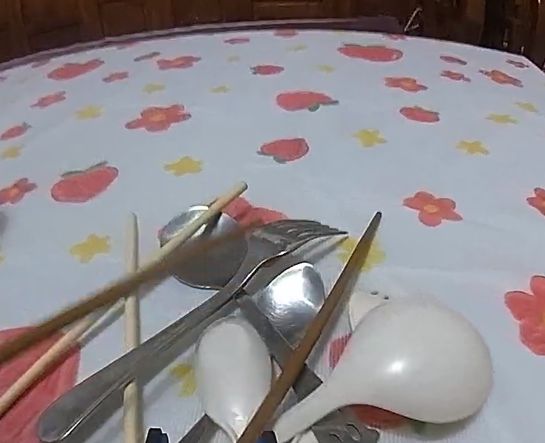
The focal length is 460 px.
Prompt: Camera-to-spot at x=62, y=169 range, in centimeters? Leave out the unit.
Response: 32.7

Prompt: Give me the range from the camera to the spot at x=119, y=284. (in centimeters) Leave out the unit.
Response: 20.9

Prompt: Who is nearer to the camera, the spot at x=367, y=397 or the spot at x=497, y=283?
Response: spot at x=367, y=397

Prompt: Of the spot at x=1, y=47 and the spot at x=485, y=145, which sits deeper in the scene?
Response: spot at x=1, y=47

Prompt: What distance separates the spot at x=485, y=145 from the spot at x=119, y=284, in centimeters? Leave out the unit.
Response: 28.9

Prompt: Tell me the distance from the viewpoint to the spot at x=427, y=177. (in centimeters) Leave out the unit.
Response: 29.3

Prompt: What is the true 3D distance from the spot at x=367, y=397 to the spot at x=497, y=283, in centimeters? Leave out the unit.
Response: 11.7

